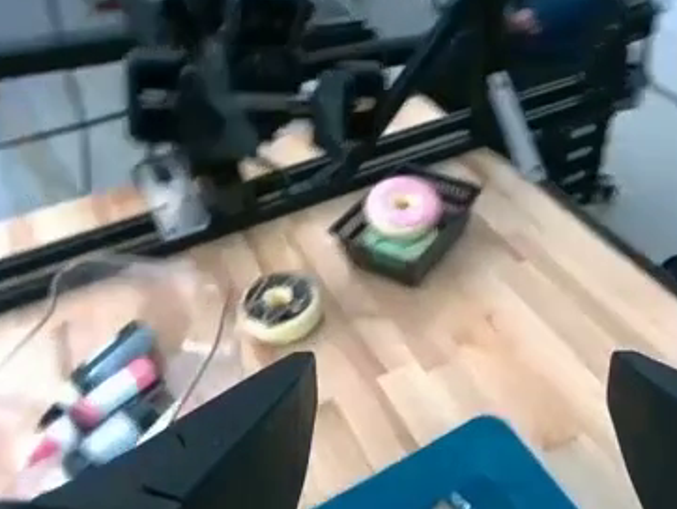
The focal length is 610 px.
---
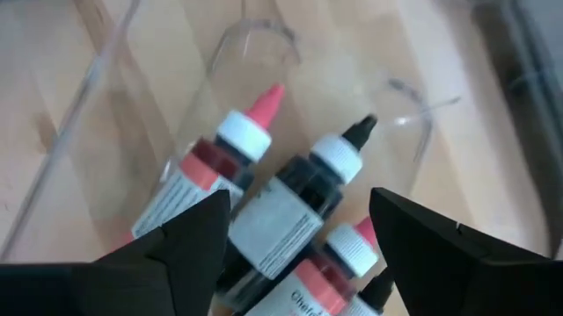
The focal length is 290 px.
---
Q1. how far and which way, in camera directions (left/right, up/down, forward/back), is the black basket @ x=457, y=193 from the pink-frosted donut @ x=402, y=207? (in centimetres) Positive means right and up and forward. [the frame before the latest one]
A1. 6.2, 1.9, 3.8

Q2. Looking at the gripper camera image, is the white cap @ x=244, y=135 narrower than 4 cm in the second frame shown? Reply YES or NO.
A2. YES

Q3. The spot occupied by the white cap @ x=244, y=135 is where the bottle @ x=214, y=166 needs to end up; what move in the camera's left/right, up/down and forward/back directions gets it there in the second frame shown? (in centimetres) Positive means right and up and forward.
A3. 1.3, 1.4, 0.5

